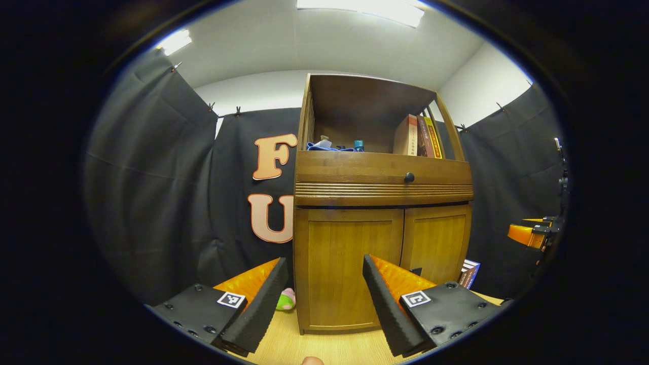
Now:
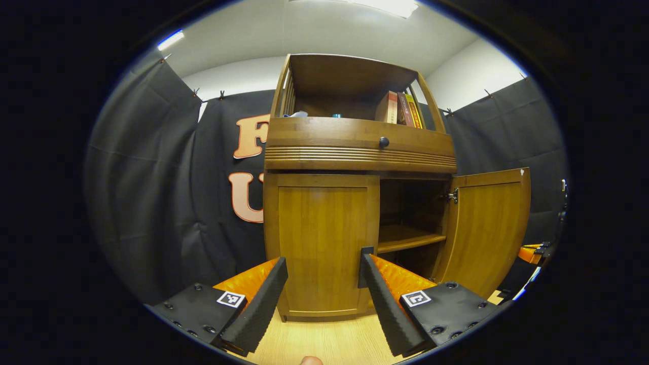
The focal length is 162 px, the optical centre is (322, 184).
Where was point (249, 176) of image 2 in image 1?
[269, 198]
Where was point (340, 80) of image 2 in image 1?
[360, 102]
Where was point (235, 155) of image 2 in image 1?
[254, 176]
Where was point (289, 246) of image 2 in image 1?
[317, 272]
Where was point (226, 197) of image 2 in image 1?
[244, 217]
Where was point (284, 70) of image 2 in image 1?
[306, 94]
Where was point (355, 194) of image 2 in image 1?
[381, 227]
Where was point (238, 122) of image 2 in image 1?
[256, 142]
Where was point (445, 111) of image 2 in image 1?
[459, 127]
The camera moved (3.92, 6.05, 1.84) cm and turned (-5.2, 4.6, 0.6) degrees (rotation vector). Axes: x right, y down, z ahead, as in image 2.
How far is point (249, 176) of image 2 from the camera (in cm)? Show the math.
In image 1: (269, 198)
Lens distortion: small
With the camera's turn undone = (269, 198) rotated by (5.2, -4.6, -0.6) degrees = (254, 184)
Shift in y = 184 - 176 = 8 px, too small to triangulate
Estimated depth ~ 86.4 cm
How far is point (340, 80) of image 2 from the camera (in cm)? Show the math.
In image 1: (360, 102)
Lens distortion: too large to triangulate
Estimated depth ~ 65.7 cm
